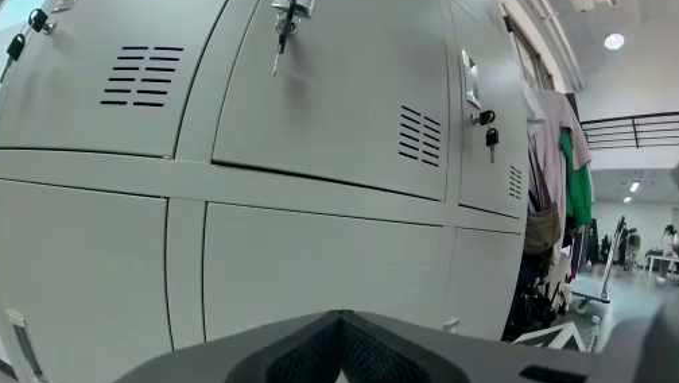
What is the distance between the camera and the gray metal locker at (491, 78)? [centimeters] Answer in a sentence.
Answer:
The range from the camera to the gray metal locker at (491, 78) is 29.6 cm.
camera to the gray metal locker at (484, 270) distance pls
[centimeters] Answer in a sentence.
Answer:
The camera is separated from the gray metal locker at (484, 270) by 29.6 cm.
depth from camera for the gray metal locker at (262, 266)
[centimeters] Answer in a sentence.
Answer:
From the viewpoint of this photo, the gray metal locker at (262, 266) is 16.2 cm away.
